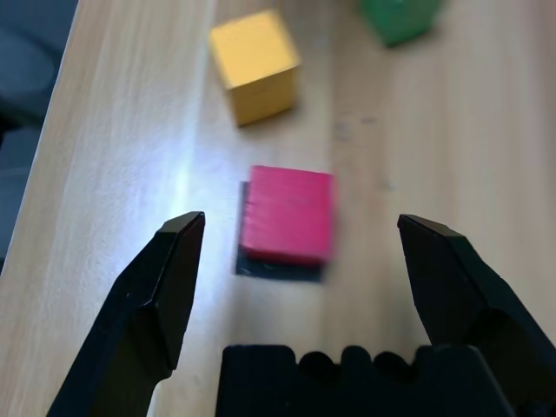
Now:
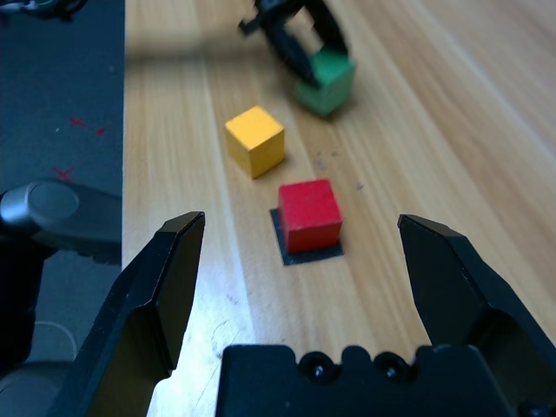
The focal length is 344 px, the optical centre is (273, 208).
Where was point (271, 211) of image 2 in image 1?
[244, 185]
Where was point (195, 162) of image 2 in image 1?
[164, 78]
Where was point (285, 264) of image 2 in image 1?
[236, 271]
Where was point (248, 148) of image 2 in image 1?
[231, 85]
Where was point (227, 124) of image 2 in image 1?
[213, 33]
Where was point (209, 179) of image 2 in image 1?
[176, 110]
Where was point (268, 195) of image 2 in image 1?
[250, 159]
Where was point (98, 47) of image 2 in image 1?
out of view
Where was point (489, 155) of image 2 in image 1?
out of view
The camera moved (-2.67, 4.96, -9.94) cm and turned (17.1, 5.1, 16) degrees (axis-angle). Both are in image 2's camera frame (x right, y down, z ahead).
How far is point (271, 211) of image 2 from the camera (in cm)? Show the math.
In image 1: (244, 185)
Lens distortion: small
With the camera's turn undone = (244, 185) rotated by (-17.1, -5.1, -16) degrees = (221, 302)
Shift in y = 302 − 211 = 91 px
Pixels from centre = 302 − 208 = 94 px
Depth = (focal length × move down − pixels from centre × move ahead) ÷ shift = (344 × 4.96 − 94 × (-9.94)) ÷ 91 = (1706.24 − (-934.36)) ÷ 91 = 2640.6 ÷ 91 = 29.0 cm
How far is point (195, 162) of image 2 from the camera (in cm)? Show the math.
In image 1: (164, 78)
Lens distortion: small
With the camera's turn undone = (164, 78) rotated by (-17.1, -5.1, -16) degrees = (119, 221)
Shift in x = 119 − 195 = -76 px
Pixels from centre = 119 − 273 = -154 px
Depth = (focal length × move right − pixels from centre × move ahead) ÷ shift = (344 × (-2.67) − (-154) × (-9.94)) ÷ (-76) = (-918.48 − 1530.76) ÷ (-76) = -2449.24 ÷ (-76) = 32.2 cm
